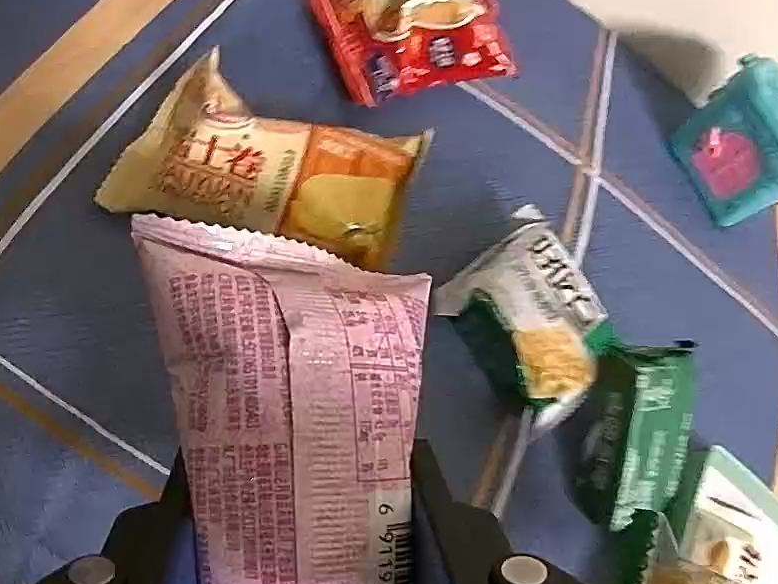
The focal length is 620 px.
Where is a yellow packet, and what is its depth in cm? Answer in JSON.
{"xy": [204, 161], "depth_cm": 18.9}
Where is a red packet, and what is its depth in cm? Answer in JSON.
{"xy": [399, 39], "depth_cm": 24.5}
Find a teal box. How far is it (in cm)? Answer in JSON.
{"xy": [754, 143], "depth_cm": 27.9}
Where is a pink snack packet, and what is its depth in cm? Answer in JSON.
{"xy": [293, 355], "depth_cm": 10.6}
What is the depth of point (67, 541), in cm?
16.6
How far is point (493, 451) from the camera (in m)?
0.22
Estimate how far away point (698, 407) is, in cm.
26.4
